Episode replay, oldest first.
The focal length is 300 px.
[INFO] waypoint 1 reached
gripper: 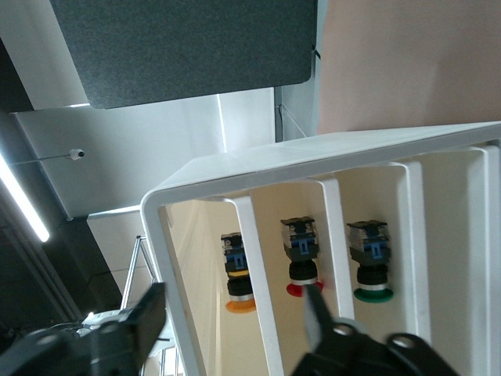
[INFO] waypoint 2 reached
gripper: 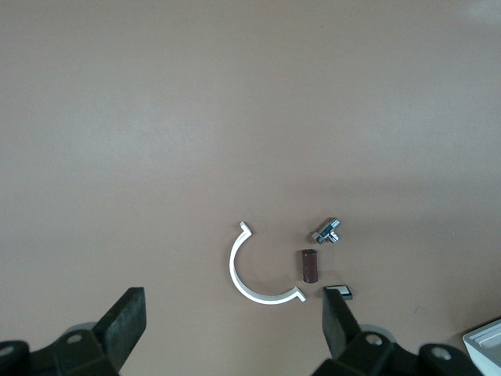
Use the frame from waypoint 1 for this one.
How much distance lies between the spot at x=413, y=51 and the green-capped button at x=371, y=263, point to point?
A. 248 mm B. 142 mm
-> A.
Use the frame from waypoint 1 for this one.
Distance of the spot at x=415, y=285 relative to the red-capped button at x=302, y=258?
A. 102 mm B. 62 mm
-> A.
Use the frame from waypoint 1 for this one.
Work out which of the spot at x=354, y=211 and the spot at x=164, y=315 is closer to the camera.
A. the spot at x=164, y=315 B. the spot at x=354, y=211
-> A.
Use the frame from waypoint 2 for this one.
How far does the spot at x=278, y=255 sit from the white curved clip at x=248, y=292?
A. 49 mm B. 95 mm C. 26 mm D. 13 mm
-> B.
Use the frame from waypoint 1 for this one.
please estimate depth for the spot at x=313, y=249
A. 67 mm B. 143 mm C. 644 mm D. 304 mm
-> D.
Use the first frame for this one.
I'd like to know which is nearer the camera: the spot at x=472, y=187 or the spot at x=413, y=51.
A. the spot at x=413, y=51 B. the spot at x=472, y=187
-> B.
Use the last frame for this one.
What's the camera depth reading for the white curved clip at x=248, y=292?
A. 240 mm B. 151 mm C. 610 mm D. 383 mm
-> C.
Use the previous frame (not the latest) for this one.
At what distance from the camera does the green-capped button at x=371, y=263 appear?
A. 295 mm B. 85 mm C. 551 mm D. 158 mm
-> A.
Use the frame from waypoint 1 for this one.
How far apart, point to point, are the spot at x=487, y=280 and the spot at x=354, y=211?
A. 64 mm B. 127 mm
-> B.
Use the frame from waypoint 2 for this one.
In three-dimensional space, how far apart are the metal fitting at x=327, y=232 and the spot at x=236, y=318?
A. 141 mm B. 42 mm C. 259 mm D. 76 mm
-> C.
